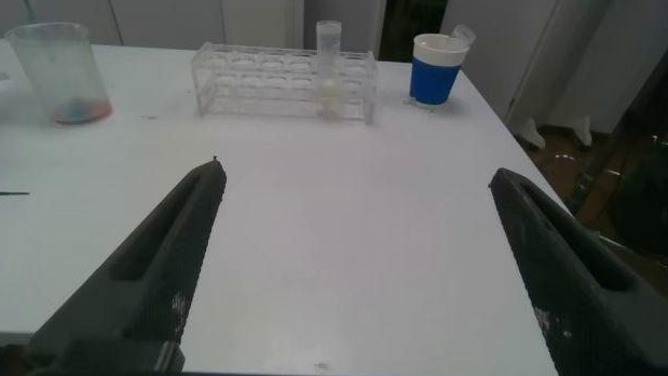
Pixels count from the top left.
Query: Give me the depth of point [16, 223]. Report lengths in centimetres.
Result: Roughly 31.1 centimetres.
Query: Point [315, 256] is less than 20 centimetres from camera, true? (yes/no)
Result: no
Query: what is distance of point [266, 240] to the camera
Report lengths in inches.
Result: Close to 12.5 inches.
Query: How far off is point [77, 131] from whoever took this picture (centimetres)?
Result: Around 42.8 centimetres.
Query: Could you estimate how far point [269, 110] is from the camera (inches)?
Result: It's about 19.3 inches away.
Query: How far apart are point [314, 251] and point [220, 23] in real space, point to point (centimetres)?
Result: That's roughly 127.2 centimetres.
